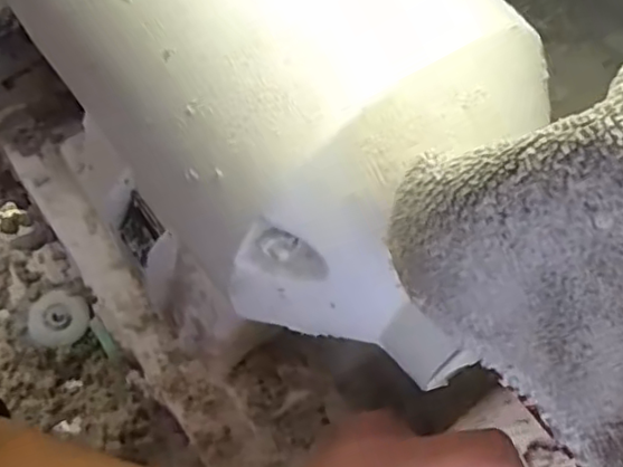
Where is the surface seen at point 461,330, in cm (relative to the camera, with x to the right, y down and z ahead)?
(3.1, 2.0, 14.7)

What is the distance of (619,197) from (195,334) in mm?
228

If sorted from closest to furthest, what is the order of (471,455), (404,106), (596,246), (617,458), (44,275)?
(596,246), (617,458), (404,106), (471,455), (44,275)

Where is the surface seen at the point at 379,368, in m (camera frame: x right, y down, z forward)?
(0.030, 0.059, 0.307)

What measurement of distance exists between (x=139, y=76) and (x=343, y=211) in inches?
2.91

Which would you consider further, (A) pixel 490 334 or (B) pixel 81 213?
(B) pixel 81 213

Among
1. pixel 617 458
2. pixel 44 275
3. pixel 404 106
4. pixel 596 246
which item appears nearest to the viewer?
pixel 596 246

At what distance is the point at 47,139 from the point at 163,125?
216mm

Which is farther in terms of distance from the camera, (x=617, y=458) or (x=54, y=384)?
(x=54, y=384)

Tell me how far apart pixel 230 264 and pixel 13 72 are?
0.785 feet

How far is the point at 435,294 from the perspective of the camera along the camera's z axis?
0.470 feet

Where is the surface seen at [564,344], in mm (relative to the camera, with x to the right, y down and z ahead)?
(48, 21, 134)

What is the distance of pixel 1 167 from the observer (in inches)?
16.86

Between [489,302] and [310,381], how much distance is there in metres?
0.183

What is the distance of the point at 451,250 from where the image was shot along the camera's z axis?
13.2 cm

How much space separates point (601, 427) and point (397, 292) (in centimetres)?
6.5

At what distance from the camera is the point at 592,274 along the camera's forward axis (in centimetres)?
11.7

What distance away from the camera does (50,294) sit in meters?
0.395

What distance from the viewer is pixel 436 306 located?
0.146m

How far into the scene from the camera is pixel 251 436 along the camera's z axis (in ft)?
1.012

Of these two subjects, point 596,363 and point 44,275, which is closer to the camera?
point 596,363

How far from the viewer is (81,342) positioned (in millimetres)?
391

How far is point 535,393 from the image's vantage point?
15.0 cm
